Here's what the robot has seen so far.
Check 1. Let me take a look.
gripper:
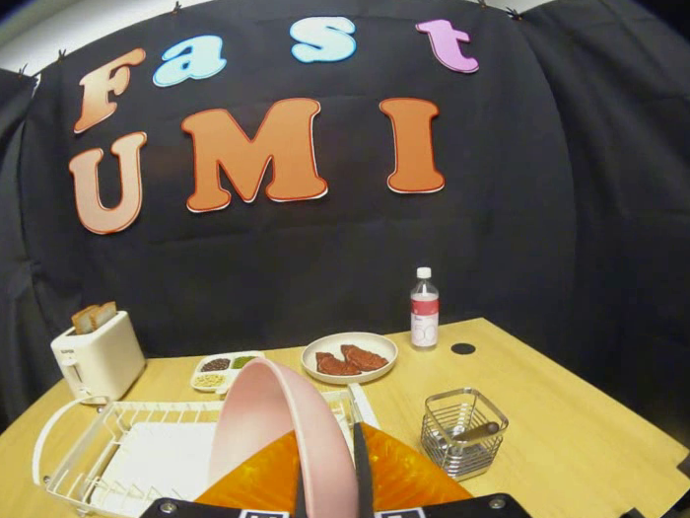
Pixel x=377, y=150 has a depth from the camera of 0.765 m.
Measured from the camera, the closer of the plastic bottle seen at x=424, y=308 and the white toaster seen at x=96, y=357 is the white toaster.
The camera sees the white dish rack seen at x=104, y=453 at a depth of 0.281 m.
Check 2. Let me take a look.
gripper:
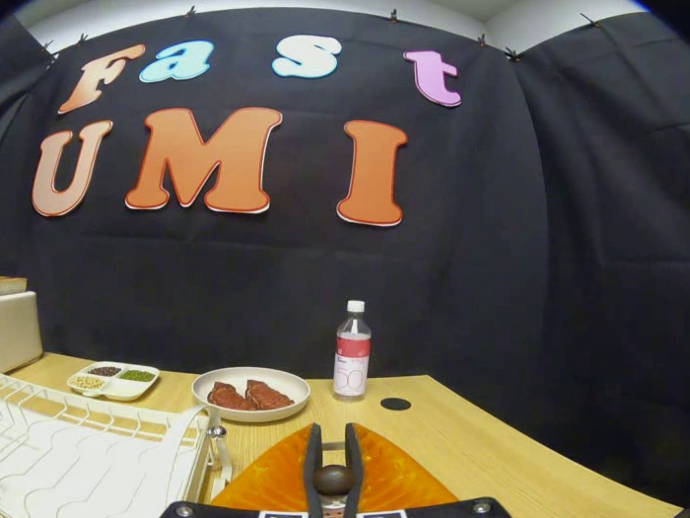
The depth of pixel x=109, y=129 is 0.609 m.
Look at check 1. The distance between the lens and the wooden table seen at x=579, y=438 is 0.281 m.
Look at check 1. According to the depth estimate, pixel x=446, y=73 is 0.756 m from the camera.
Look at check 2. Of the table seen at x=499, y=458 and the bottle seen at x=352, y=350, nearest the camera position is the table.
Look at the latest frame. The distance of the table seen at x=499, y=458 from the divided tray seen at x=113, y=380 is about 0.606 m.
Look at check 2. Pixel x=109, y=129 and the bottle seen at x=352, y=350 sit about 0.848 m from each other.
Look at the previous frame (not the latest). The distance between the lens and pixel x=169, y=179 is 0.705 m.
